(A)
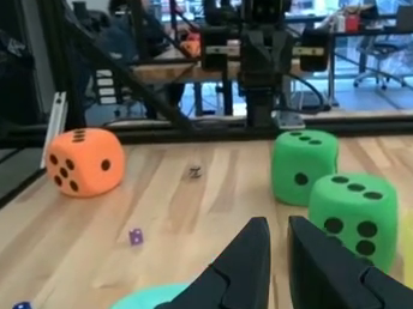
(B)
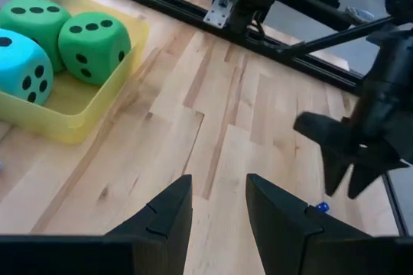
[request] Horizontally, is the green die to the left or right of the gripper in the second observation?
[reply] left
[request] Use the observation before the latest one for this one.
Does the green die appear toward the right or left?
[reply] right
